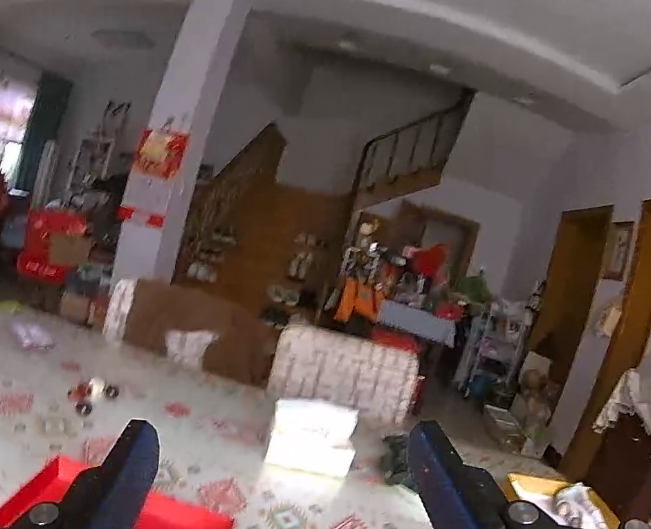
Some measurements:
At which pixel can you see a red box, and how far away, in feet?

(x=210, y=528), 1.3 ft

What's the camera depth reading for the spot at pixel (x=461, y=254)?

Roughly 16.4 ft

